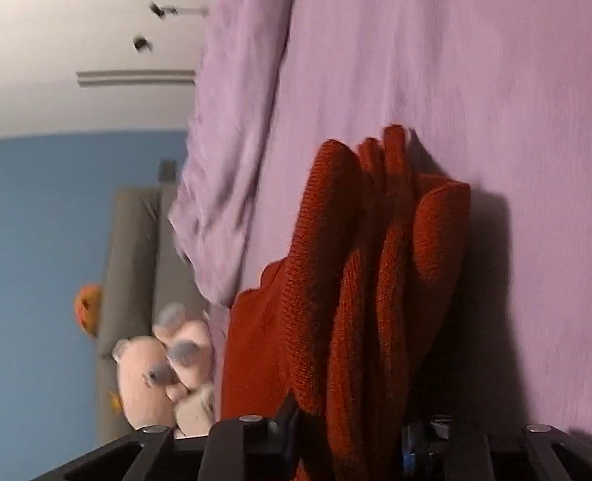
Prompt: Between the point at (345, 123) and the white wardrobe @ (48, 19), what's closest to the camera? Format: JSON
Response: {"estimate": "point at (345, 123)"}

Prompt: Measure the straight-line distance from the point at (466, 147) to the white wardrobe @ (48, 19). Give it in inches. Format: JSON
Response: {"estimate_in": 94.5}

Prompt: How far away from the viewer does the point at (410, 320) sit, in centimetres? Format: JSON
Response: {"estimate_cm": 11.4}

